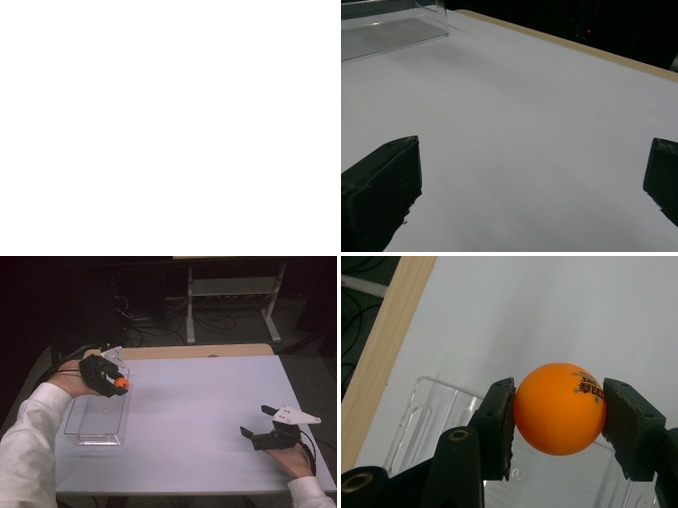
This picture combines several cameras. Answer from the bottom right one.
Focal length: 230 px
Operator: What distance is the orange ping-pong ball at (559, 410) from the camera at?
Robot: about 3.0 inches
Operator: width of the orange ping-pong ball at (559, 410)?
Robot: about 1.3 inches
